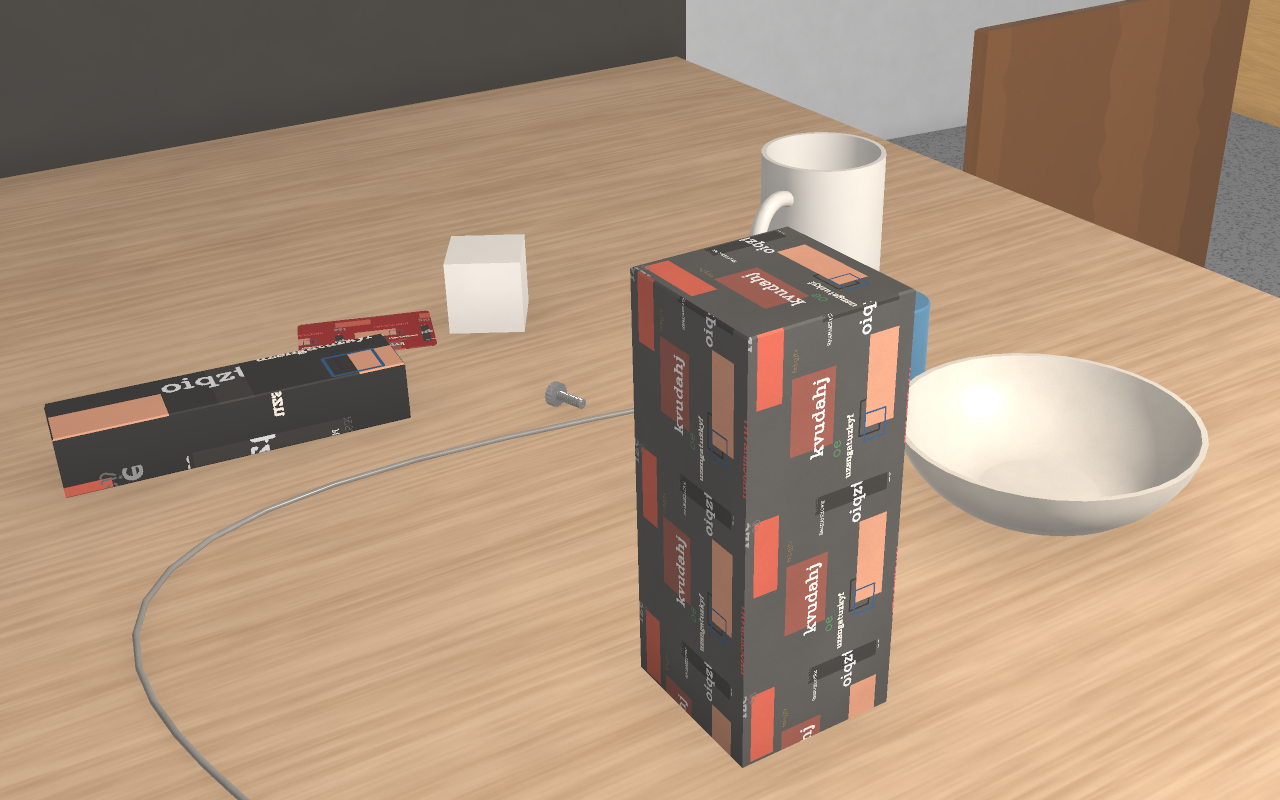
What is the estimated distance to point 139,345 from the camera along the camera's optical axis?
936 mm

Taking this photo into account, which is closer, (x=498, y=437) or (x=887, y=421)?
(x=887, y=421)

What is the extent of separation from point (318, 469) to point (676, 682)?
0.28 meters

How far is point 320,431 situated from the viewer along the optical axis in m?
0.82

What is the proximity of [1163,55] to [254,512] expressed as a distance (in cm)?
227.4

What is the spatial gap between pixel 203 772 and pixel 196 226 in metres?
0.63

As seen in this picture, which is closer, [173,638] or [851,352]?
[851,352]

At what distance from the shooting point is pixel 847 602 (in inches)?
22.51

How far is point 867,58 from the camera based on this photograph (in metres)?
3.85

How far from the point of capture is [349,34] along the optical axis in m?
1.34

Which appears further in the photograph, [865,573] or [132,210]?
[132,210]

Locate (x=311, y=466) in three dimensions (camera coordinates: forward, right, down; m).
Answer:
(0.795, -0.179, 0.036)

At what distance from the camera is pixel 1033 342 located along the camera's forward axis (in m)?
0.91

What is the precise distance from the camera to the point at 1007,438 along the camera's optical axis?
789 mm

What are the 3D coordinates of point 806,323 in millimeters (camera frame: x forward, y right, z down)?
(501, 57, -26)

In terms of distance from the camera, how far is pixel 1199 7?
2.61 meters

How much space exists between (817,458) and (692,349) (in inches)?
2.39
